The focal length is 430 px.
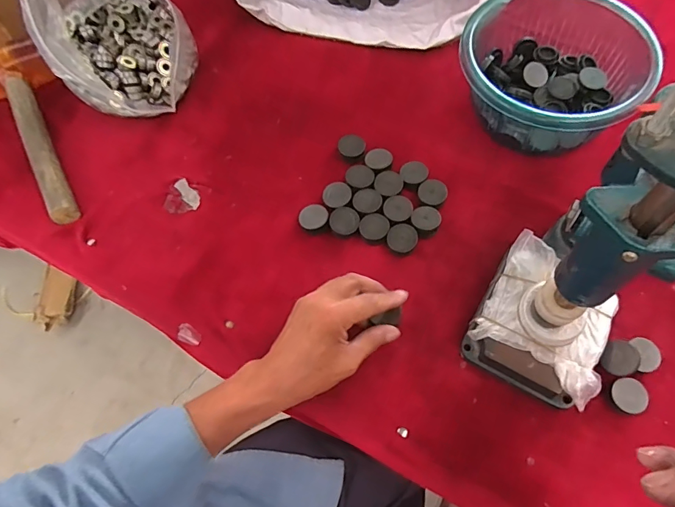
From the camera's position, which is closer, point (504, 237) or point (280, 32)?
point (504, 237)

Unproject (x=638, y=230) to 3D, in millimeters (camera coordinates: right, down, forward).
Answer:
(172, -13, 231)

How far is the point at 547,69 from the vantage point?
0.550 meters

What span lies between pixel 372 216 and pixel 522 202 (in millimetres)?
175

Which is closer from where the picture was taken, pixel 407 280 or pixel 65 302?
pixel 407 280

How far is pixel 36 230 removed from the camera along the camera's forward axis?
51.9cm

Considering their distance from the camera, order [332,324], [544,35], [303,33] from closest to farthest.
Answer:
1. [332,324]
2. [544,35]
3. [303,33]

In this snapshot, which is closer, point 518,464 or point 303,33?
point 518,464

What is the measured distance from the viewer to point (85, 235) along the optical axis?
519 mm

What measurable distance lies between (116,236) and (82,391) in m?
0.900

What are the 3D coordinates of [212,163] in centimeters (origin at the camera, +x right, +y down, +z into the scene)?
(-15.1, -11.0, 55.0)

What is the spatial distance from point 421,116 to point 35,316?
1277mm

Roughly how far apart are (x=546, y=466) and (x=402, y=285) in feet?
0.711

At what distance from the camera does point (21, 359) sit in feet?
4.109

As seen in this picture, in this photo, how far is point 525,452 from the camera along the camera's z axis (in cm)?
36.6

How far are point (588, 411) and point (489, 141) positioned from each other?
1.063 ft

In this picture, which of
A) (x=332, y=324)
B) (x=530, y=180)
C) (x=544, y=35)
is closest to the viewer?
(x=332, y=324)

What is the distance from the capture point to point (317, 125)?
55.7 centimetres

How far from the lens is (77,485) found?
1.070 feet

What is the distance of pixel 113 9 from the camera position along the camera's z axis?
0.628 m

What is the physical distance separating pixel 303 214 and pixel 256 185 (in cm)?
8.1

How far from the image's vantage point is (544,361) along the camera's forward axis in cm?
36.7

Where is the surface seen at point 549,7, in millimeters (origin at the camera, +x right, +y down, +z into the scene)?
(269, -309, 534)
